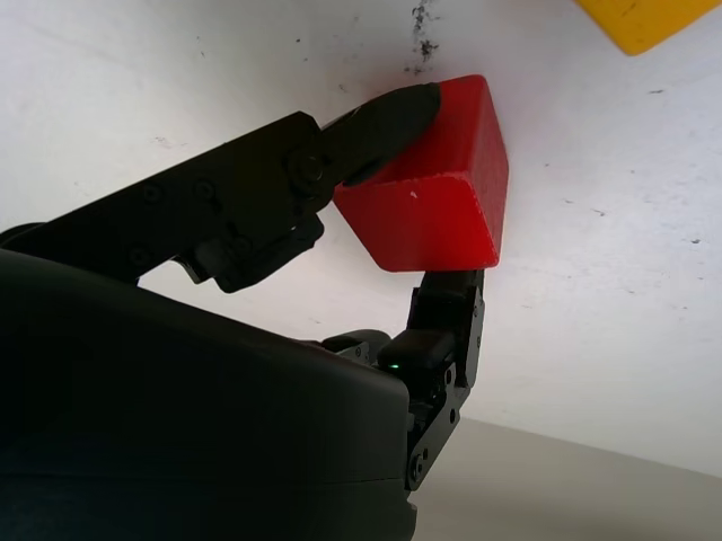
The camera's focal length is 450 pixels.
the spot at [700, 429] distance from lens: 475 millimeters
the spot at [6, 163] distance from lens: 270 millimeters
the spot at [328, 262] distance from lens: 299 millimeters
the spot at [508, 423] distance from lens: 639 millimeters
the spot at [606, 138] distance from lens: 163 millimeters
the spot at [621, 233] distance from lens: 211 millimeters
